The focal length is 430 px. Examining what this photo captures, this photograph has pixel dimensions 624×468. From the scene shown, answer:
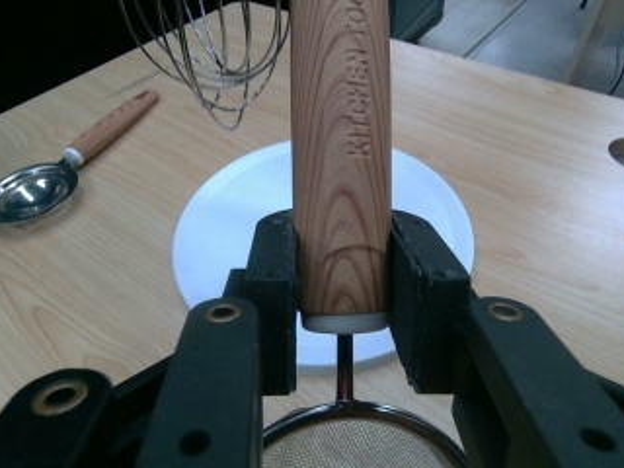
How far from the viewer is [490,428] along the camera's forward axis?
0.225ft

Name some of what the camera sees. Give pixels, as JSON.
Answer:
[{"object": "mesh bowl", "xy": [361, 445]}]

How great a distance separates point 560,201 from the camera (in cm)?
32.0

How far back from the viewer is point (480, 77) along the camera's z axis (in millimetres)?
449

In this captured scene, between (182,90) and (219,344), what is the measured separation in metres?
0.448

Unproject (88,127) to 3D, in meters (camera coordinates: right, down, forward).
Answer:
(-0.221, -0.105, 0.420)

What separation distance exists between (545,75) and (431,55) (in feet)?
5.041

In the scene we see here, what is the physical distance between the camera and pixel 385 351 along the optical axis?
0.235m

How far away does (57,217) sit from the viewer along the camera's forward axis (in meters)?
0.337

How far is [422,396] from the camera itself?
228mm

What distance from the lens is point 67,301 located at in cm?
28.2

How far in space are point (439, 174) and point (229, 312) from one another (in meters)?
0.305

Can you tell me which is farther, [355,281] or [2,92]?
[2,92]

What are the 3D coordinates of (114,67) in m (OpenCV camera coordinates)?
(-0.236, -0.199, 0.503)

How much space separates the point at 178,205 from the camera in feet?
1.108

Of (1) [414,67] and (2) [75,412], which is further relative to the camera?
(1) [414,67]

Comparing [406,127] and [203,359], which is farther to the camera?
[406,127]

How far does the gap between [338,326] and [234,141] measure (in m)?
0.326
